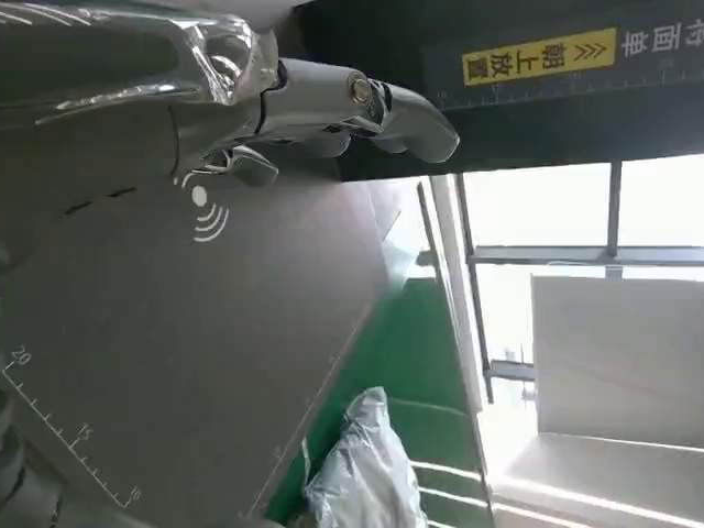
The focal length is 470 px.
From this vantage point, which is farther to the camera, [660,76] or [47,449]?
[660,76]

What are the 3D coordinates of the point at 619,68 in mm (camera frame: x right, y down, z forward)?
(167, -122, 297)

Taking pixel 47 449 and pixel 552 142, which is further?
pixel 552 142

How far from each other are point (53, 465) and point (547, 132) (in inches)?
13.66

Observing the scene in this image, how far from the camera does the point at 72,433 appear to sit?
196 mm

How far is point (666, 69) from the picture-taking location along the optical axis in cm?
28.7

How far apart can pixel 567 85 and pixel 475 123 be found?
0.065 meters

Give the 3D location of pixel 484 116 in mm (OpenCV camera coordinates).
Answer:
(96, -108, 346)

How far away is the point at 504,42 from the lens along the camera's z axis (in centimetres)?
31.6

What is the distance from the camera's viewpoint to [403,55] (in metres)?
0.348

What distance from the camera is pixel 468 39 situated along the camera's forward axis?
324mm

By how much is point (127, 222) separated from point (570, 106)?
28.6cm

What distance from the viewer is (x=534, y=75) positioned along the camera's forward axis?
0.319m

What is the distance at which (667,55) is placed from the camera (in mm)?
283

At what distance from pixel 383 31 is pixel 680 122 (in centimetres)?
20.5

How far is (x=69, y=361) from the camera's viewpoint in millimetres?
196

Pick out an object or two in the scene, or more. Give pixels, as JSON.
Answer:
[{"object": "parcel", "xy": [359, 461]}]
